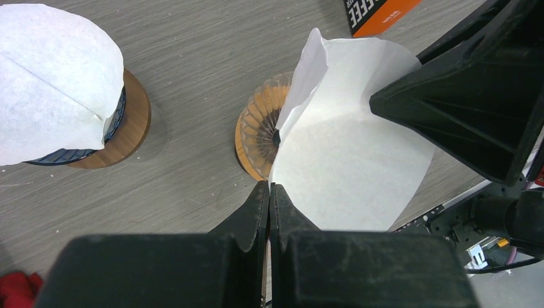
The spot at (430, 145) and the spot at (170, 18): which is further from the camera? The spot at (170, 18)
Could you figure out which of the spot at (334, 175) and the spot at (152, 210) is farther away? The spot at (152, 210)
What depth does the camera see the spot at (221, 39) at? Approximately 0.407m
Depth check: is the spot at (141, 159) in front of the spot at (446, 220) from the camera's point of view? Yes
